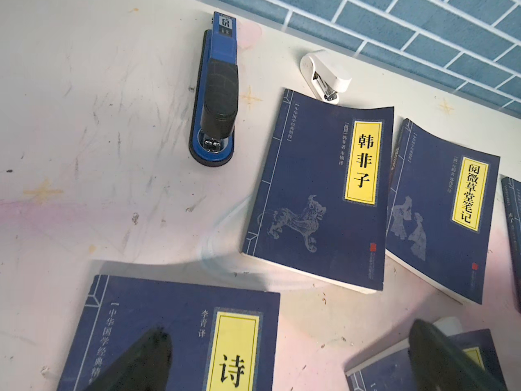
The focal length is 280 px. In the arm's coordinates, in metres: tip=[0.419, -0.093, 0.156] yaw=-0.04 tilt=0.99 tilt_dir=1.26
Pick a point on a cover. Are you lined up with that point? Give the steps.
Cover: at (316, 230)
Spot straight below the gripper: (228, 325)
Error right in the picture ≈ 0.079 m
Error up in the picture ≈ 0.073 m
Picture right, in the arm's axes = (cos(yaw), sin(yaw)) = (cos(-0.04), sin(-0.04)) = (0.999, -0.040)
Picture up, in the arm's axes = (-sin(yaw), cos(yaw)) = (0.040, 0.999)
Move = error right × picture right + error up × picture up = 0.079 × (0.999, -0.040) + 0.073 × (0.040, 0.999) = (0.082, 0.070) m
Goal = tip + move = (0.419, -0.093) + (0.082, 0.070) = (0.501, -0.023) m
Length of the move = √(0.082² + 0.070²) = 0.108 m
Lined up (within 0.02 m)? 0.108 ≥ 0.02, so no
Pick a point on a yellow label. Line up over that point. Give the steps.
Yellow label: at (365, 143)
Spot straight below the gripper: (228, 325)
Error right in the picture ≈ 0.133 m
Error up in the picture ≈ 0.162 m
Picture right, in the arm's axes = (cos(yaw), sin(yaw)) = (cos(-0.04), sin(-0.04)) = (0.999, -0.040)
Picture up, in the arm's axes = (-sin(yaw), cos(yaw)) = (0.040, 0.999)
Move = error right × picture right + error up × picture up = 0.133 × (0.999, -0.040) + 0.162 × (0.040, 0.999) = (0.139, 0.157) m
Goal = tip + move = (0.419, -0.093) + (0.139, 0.157) = (0.558, 0.064) m
Length of the move = √(0.139² + 0.157²) = 0.210 m
Already lined up (within 0.02 m)? 0.210 ≥ 0.02, so no
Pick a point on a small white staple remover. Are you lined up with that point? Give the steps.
Small white staple remover: at (327, 76)
Spot straight below the gripper: (228, 325)
Error right in the picture ≈ 0.089 m
Error up in the picture ≈ 0.235 m
Picture right, in the arm's axes = (cos(yaw), sin(yaw)) = (cos(-0.04), sin(-0.04)) = (0.999, -0.040)
Picture up, in the arm's axes = (-sin(yaw), cos(yaw)) = (0.040, 0.999)
Move = error right × picture right + error up × picture up = 0.089 × (0.999, -0.040) + 0.235 × (0.040, 0.999) = (0.098, 0.231) m
Goal = tip + move = (0.419, -0.093) + (0.098, 0.231) = (0.517, 0.138) m
Length of the move = √(0.098² + 0.231²) = 0.251 m
Lined up (within 0.02 m)? 0.251 ≥ 0.02, so no
